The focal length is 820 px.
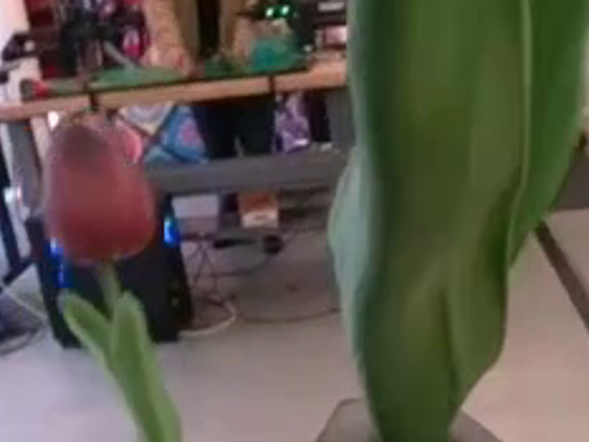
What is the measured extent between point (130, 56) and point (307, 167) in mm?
855

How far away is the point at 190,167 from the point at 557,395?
1.586 m

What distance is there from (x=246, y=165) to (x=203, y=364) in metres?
0.794

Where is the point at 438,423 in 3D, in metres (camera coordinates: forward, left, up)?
(0.088, -0.016, -0.022)

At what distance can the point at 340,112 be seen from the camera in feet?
10.188

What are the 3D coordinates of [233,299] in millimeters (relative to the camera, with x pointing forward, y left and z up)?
(3370, 243, -324)

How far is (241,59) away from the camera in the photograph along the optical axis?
3.134 metres

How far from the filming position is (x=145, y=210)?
266mm

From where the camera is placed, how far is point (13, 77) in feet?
11.431

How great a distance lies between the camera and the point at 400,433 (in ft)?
0.286

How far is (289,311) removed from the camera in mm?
3197

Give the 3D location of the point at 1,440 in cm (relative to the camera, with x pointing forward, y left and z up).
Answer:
(253.0, 90.3, -68.1)

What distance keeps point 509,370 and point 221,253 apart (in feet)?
4.634

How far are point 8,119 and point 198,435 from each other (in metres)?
1.393

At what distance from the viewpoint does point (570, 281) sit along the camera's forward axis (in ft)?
10.373

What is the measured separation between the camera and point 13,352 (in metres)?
3.146

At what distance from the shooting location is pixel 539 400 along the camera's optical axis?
2.361 metres
